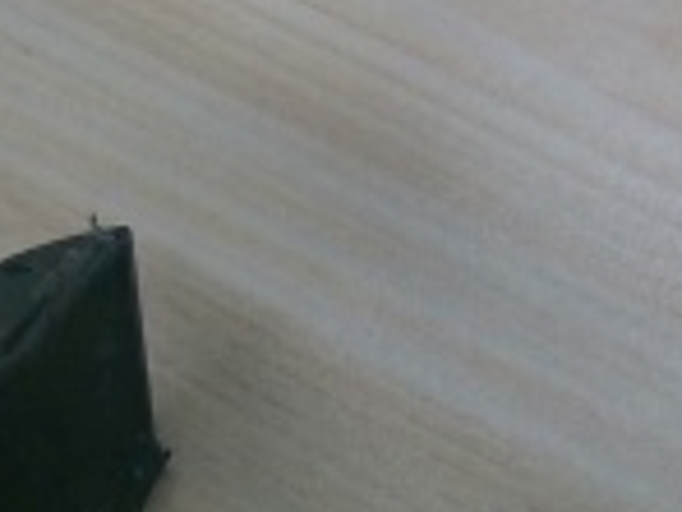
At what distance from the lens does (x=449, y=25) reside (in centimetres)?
12.1

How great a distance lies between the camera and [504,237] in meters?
0.108

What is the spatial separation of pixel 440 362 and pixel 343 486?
0.051ft

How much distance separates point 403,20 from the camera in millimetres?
122

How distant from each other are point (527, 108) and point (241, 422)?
0.047m

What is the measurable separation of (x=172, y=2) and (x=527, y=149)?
0.161ft

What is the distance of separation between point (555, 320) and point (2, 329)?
56 mm

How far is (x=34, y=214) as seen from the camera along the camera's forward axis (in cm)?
11.7

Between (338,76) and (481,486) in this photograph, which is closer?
(481,486)

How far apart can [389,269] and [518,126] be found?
2.3 cm

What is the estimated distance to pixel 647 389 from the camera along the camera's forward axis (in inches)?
3.87

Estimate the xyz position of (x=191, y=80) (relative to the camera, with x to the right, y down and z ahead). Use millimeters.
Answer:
(-17, -21, 123)

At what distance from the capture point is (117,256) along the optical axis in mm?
81

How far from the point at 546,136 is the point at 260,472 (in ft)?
0.158

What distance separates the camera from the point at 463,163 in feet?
0.370

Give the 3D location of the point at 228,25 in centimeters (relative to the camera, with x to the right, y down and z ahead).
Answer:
(-1.3, -2.8, 12.6)

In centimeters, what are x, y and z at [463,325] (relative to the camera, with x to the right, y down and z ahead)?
(1.3, 0.7, 10.4)

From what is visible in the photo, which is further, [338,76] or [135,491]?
[338,76]

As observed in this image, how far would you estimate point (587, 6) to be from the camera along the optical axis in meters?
0.120

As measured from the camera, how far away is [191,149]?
0.389 ft
